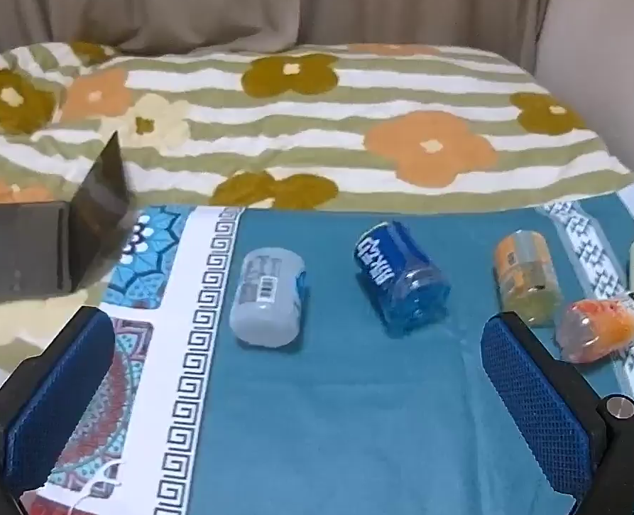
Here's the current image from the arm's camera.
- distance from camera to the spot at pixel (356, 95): 103 cm
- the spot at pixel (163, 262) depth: 46 cm
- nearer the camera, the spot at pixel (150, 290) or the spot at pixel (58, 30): the spot at pixel (150, 290)
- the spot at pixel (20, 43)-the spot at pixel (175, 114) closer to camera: the spot at pixel (175, 114)
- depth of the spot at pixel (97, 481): 29 cm
